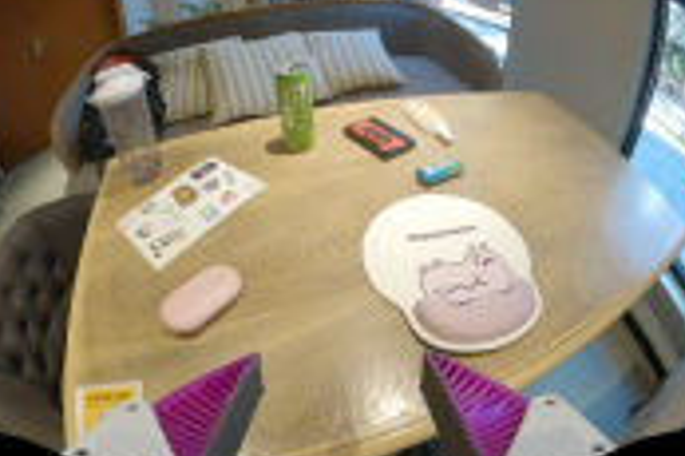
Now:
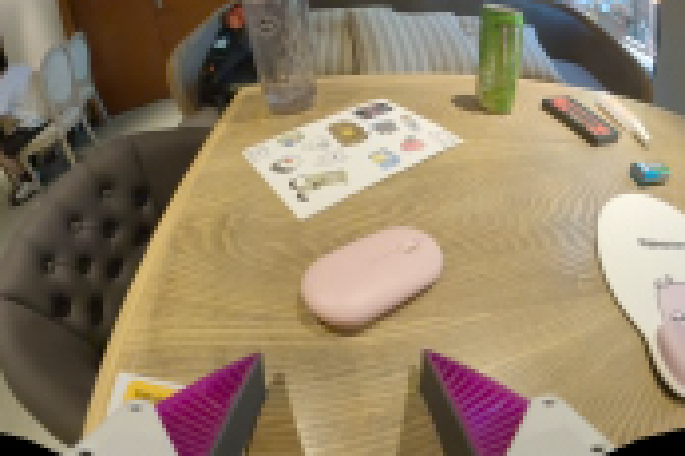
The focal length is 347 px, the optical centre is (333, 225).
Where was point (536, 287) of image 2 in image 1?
[307, 289]
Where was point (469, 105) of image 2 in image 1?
[278, 149]
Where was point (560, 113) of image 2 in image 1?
[358, 136]
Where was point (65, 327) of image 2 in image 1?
[23, 379]
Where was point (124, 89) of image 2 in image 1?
[14, 144]
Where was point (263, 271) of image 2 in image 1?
[141, 308]
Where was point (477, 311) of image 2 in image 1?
[265, 311]
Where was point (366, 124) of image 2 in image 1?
[198, 185]
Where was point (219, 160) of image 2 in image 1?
[102, 232]
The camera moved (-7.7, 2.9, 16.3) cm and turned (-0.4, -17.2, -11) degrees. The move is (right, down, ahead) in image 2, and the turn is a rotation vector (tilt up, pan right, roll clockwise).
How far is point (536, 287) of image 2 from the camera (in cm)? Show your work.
In image 1: (307, 289)
Lens distortion: too large to triangulate
Depth by eye: about 22.4 cm
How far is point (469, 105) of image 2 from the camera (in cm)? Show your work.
In image 1: (278, 149)
Lens distortion: too large to triangulate
Depth by eye: about 43.8 cm
